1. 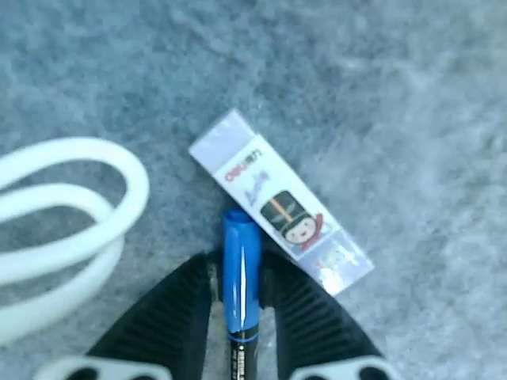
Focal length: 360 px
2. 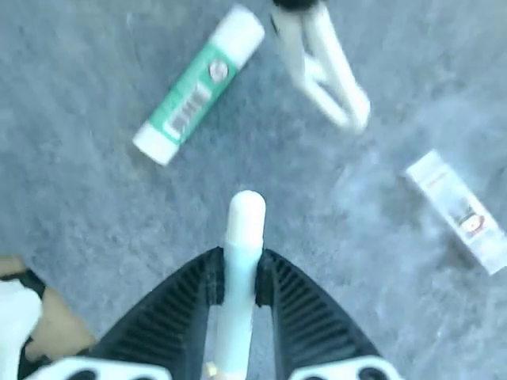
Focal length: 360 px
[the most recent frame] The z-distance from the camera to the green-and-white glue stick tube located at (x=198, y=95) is 17.1 cm.
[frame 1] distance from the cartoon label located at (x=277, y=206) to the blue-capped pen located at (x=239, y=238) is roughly 1.7 cm
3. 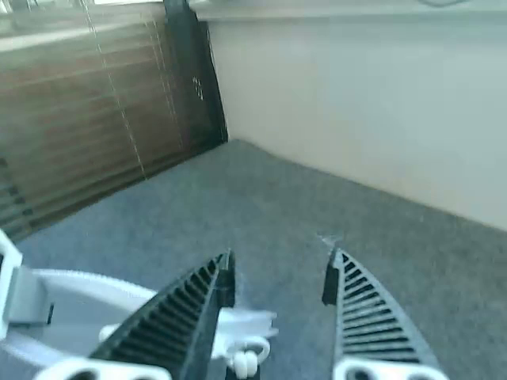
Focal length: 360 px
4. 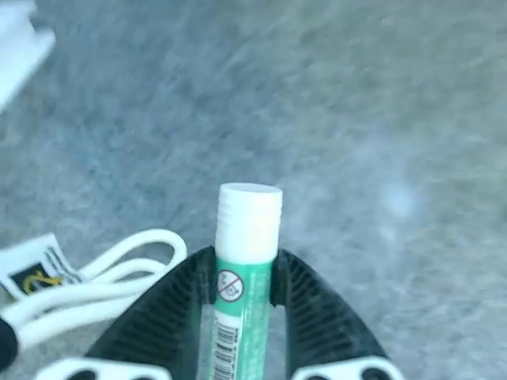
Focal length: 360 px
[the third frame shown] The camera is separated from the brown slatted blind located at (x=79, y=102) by 58.6 cm.
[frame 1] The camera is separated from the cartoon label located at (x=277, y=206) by 10.3 cm.
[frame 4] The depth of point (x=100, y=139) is 18.5 cm.
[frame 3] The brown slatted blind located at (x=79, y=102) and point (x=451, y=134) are 55.3 cm apart.
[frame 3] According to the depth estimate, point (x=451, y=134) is 43.0 cm from the camera.
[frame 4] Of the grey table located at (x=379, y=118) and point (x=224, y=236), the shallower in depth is point (x=224, y=236).
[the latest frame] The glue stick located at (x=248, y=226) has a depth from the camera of 11.6 cm.
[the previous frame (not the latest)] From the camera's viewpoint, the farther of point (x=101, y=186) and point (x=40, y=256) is point (x=101, y=186).
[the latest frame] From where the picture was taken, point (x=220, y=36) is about 17.7 cm away.
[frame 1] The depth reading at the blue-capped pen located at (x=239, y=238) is 11.0 cm.
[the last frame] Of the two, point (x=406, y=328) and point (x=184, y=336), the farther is point (x=406, y=328).
